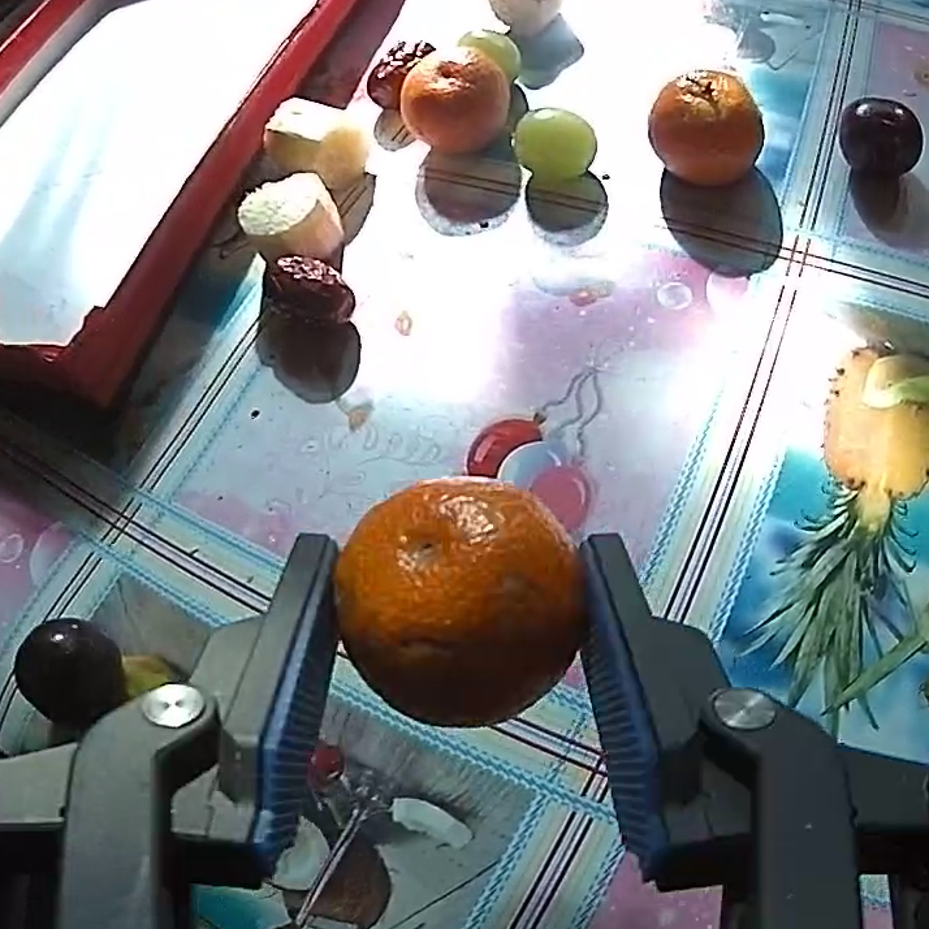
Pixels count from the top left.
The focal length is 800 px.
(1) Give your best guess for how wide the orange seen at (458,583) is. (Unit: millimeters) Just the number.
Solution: 34
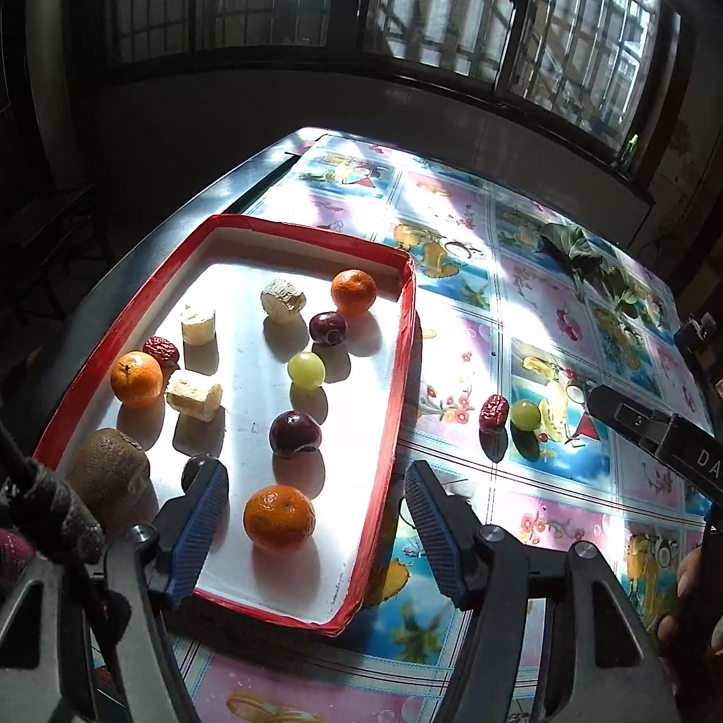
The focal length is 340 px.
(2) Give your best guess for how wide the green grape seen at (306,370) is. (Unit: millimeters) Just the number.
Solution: 23
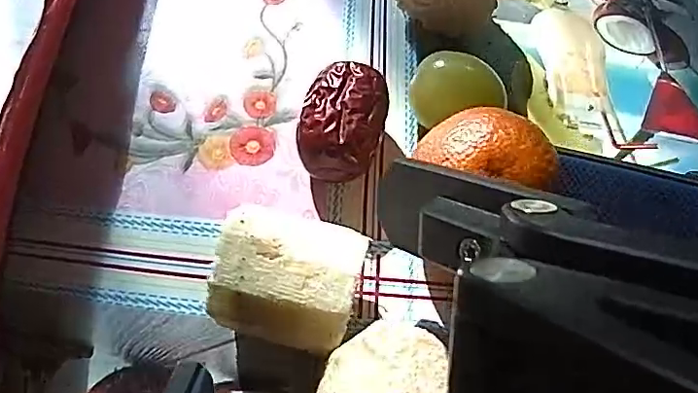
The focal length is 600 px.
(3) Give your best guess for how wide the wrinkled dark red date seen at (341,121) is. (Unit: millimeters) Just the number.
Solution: 20
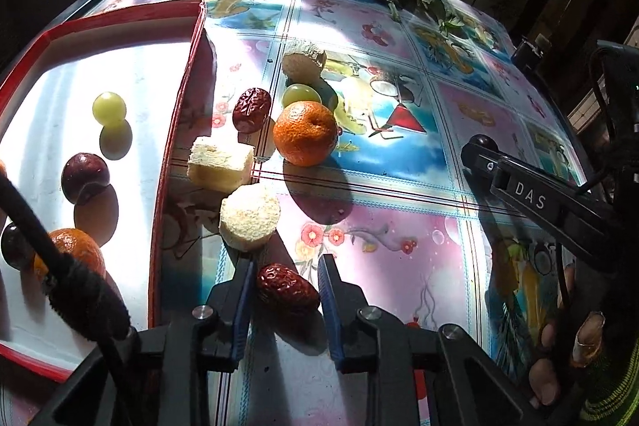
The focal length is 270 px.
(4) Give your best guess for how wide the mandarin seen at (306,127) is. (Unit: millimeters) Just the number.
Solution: 35
